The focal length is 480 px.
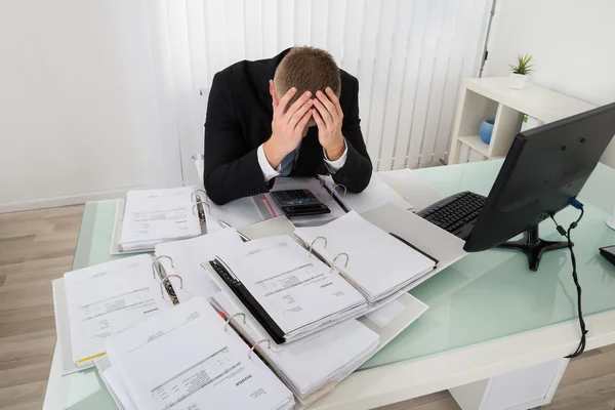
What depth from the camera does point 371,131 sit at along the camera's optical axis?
123 inches

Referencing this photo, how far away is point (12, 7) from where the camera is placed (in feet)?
7.69

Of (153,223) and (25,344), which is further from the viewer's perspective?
(25,344)

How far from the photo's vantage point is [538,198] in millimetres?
1115

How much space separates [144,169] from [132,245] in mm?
1827

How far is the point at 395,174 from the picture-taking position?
5.37 feet

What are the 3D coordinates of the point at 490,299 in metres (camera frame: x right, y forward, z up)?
(0.42, 1.09, -0.22)

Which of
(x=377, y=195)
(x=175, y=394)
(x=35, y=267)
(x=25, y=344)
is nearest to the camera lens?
(x=175, y=394)

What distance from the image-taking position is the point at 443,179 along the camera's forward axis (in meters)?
1.62

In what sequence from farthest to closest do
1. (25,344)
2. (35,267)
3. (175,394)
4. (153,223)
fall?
(35,267) → (25,344) → (153,223) → (175,394)

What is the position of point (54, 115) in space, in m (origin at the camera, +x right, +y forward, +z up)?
(-1.39, 2.62, 0.49)

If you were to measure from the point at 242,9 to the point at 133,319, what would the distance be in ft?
6.56

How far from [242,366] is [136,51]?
221cm

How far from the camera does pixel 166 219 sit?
49.8 inches

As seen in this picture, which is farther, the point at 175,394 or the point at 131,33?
the point at 131,33

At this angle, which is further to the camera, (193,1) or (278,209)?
(193,1)

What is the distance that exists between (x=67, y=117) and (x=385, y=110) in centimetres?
189

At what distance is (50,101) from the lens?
8.47ft

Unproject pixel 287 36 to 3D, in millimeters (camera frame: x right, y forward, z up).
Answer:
(-111, 2639, 934)

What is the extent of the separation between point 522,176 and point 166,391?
0.80 m

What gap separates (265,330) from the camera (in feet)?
2.88

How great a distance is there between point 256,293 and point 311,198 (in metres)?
0.50

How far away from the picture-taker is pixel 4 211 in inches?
108
